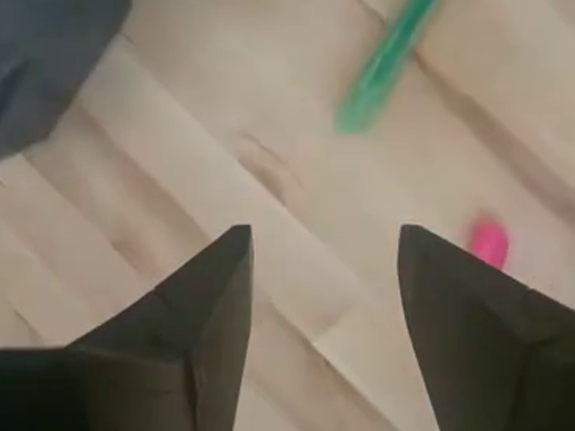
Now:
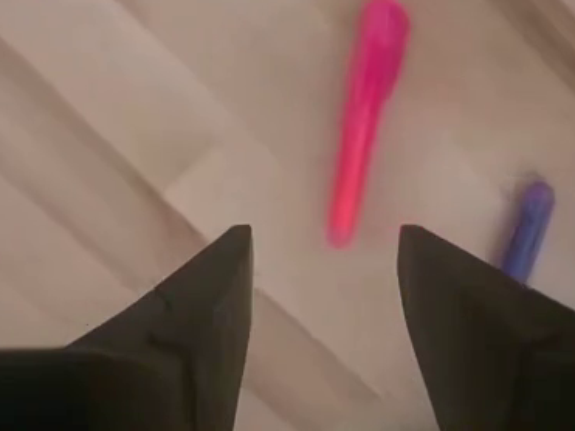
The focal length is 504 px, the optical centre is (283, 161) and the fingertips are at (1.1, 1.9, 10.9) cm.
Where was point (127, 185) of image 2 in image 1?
[287, 336]
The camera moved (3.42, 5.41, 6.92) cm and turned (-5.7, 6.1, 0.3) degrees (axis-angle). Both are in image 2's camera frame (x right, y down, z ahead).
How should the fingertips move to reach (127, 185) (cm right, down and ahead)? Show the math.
Match in image 1: (287, 336)
Lens distortion: small
With the camera's turn undone = (287, 336) rotated by (5.7, -6.1, -0.3) degrees = (235, 282)
Shift in x = 235 - 127 = 108 px
Pixels from centre = 235 - 283 = -48 px
Depth = (focal length * move right - pixels from centre * move ahead) / shift = (504 * 3.42 - (-48) * 6.92) / 108 = (1723.68 - (-332.16)) / 108 = 2055.84 / 108 = 19.0 cm
Right of the camera = (x - centre x) * depth / focal length = (127 - 283) * 19.0 / 504 = -5.9 cm
Down from the camera = (y - centre y) * depth / focal length = (185 - 161) * 19.0 / 504 = 0.9 cm
Offset = (right, down, depth) - fingertips = (-5.9, 0.9, 19.0) - (1.1, 1.9, 10.9) = (-7.0, -1.0, 8.1) cm
Would closing now pinch that exact spot? no
